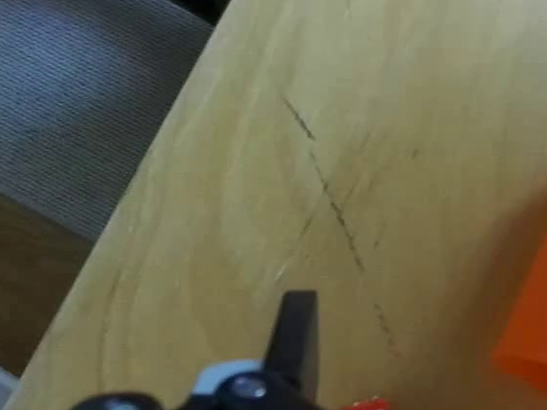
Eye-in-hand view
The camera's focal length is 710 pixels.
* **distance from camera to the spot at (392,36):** 270 mm
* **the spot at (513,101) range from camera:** 260 mm
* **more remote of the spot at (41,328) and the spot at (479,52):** the spot at (41,328)
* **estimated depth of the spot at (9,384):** 1044 mm
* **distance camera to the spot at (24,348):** 1081 mm
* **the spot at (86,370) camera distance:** 266 mm
